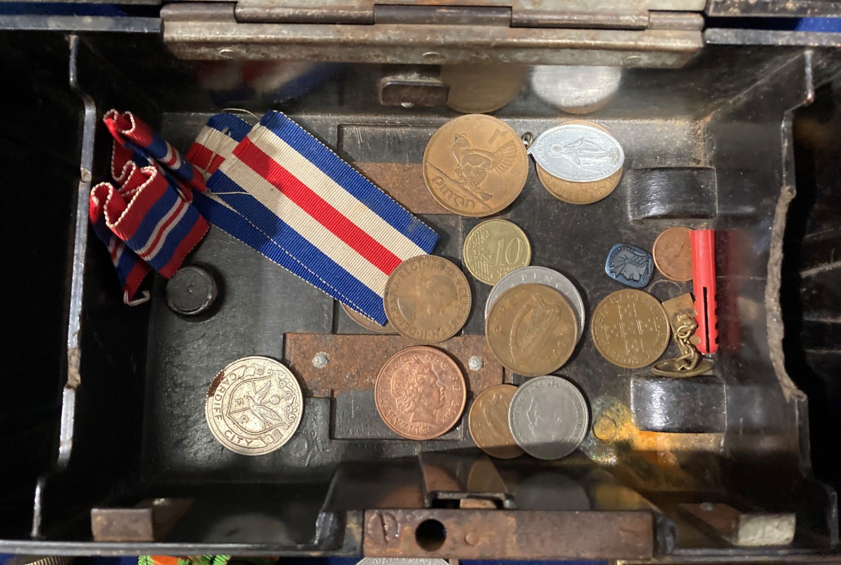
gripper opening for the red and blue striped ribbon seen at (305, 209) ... 3.5 cm
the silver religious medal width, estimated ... 1.7 cm
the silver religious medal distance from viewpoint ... 22.6 cm
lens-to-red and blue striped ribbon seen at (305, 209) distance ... 22.2 cm
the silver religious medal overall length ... 2.8 cm
